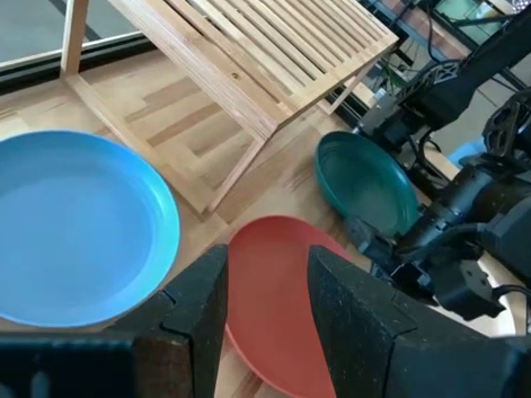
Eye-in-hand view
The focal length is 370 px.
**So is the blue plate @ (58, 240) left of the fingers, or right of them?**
Left, that's it.

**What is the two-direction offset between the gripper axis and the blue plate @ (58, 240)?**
Move 18.1cm to the left and 9.8cm down.

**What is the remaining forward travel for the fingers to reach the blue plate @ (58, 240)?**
Approx. 20.8cm.

